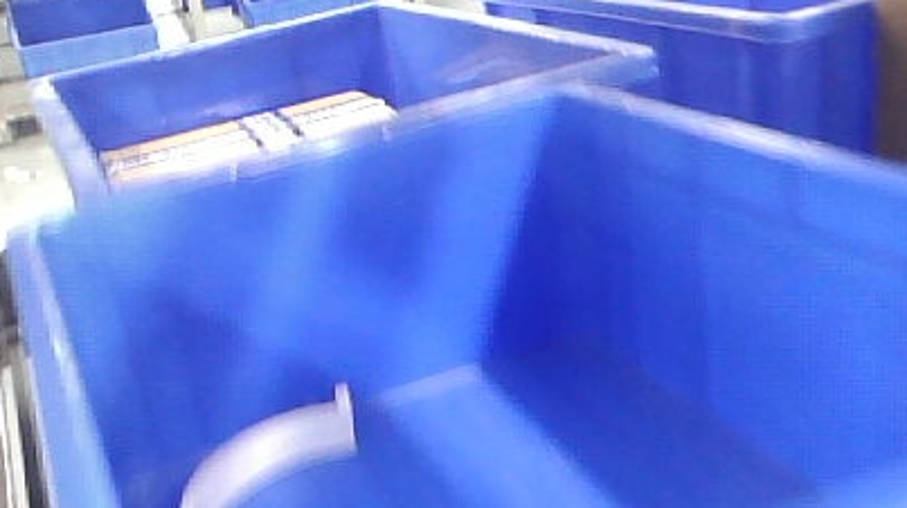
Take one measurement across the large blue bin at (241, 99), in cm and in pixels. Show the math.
Physical size ≈ 36.9 cm
Endpoints: (52, 138), (566, 35)
Size in the image = √((566 − 52)² + (138 − 35)²) = 524 px
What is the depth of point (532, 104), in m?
0.64
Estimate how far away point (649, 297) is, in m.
0.59
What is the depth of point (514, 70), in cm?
82.3
